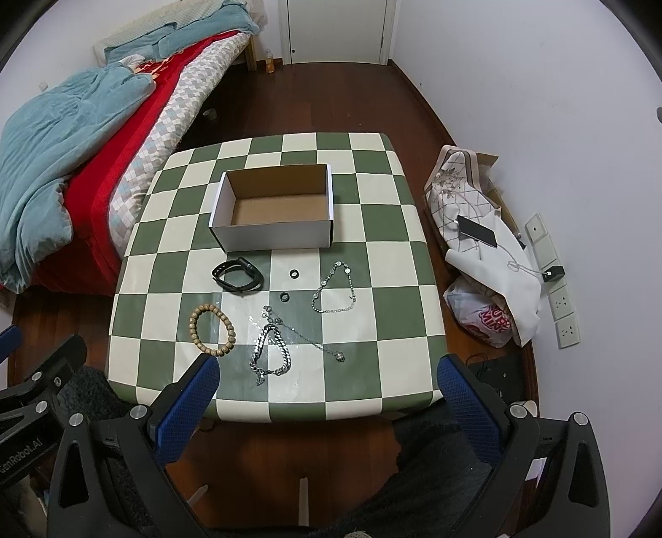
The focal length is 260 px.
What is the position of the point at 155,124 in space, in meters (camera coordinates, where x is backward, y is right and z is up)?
(-0.590, -0.552, 0.468)

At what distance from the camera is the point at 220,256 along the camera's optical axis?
0.408m

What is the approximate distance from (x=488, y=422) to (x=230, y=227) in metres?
0.367

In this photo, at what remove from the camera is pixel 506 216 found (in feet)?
2.630

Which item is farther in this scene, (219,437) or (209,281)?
(219,437)

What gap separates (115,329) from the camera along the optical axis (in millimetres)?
338

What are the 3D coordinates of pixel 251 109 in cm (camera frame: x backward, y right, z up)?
(-139.1, -50.2, 103.0)

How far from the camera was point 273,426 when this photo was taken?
0.658 metres

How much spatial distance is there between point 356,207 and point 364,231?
0.173ft

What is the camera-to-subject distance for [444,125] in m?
1.235

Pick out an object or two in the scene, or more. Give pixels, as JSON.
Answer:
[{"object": "open cardboard box", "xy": [273, 216]}]

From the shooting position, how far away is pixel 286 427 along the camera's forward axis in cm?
66.0

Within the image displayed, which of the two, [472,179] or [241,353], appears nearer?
[241,353]

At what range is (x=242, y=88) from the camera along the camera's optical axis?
156.3 cm

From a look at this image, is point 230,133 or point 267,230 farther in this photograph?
point 230,133

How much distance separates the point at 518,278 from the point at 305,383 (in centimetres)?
66.3

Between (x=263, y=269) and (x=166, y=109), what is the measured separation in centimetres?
75.5

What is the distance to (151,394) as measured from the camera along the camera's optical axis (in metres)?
0.298
